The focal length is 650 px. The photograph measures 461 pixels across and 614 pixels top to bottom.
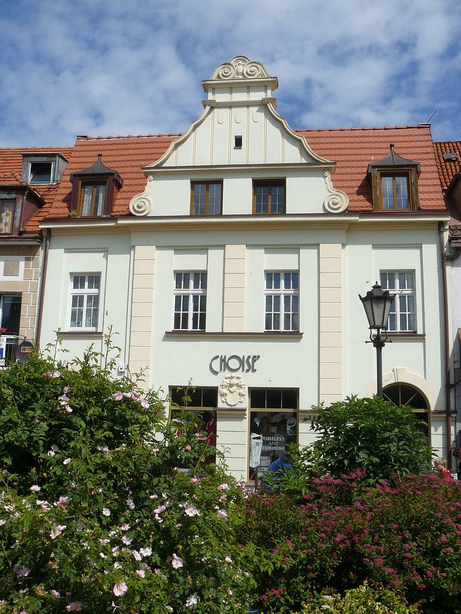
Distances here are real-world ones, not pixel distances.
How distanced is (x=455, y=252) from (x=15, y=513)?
15.4 meters

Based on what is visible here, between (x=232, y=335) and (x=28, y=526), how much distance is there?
13.3 m

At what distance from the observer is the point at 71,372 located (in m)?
6.39

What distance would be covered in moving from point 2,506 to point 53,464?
790 mm

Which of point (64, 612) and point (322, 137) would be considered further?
point (322, 137)

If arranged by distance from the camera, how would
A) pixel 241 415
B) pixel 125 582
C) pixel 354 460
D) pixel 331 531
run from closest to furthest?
pixel 125 582, pixel 331 531, pixel 354 460, pixel 241 415

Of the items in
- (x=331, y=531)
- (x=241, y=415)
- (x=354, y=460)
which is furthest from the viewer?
(x=241, y=415)

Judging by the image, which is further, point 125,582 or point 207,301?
point 207,301

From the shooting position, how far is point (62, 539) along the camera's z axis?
495 cm

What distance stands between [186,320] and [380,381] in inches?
329

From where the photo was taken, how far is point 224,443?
17.7 metres

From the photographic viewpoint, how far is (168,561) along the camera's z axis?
18.0 ft

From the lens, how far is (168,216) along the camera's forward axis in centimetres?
1905

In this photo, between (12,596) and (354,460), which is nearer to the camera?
(12,596)

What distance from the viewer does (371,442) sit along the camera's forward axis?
936cm

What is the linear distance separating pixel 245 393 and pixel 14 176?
1077 cm

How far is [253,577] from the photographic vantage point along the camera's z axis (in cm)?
661

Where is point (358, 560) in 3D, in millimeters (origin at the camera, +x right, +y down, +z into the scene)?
(1439, 2860, 7359)

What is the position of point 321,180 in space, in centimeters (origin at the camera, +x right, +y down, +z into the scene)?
(262, -363, 1877)

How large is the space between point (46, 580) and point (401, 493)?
4.56 metres

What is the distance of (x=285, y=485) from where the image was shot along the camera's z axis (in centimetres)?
876

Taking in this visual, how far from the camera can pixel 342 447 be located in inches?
371

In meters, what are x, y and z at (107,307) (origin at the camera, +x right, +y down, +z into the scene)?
(-3.60, 0.01, 19.14)
